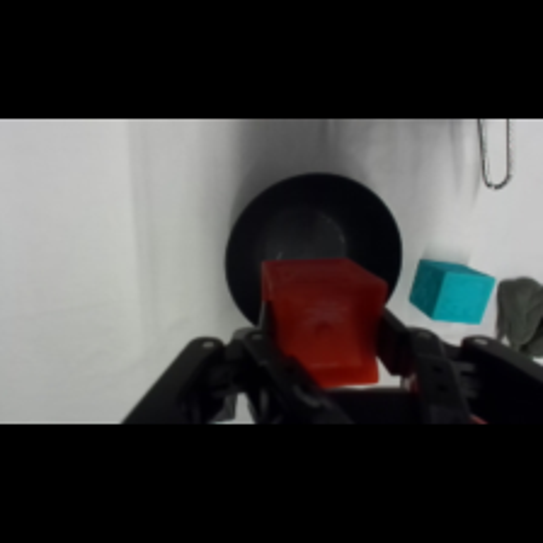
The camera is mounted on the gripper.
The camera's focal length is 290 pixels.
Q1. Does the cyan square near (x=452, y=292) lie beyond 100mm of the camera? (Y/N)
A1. Y.

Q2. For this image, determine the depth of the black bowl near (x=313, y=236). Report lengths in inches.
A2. Depth: 13.4in.

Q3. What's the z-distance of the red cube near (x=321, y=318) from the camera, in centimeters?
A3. I'd estimate 13.5cm.

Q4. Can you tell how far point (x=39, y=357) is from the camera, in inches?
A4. Somewhere near 14.7in.

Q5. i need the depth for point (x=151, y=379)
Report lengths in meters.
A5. 0.389m from the camera.

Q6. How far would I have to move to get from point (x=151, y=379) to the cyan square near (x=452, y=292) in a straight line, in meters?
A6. About 0.381m.

